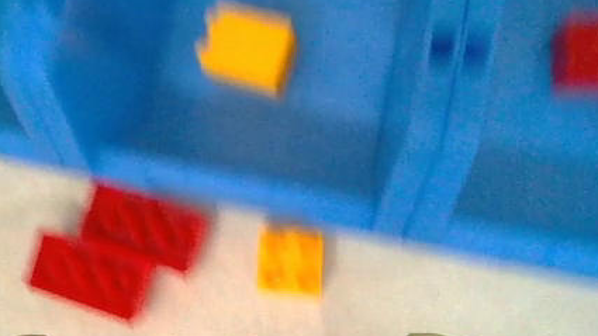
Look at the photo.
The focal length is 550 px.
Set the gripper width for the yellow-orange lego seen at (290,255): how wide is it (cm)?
3.1 centimeters
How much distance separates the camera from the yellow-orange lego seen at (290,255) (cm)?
27.3 centimeters
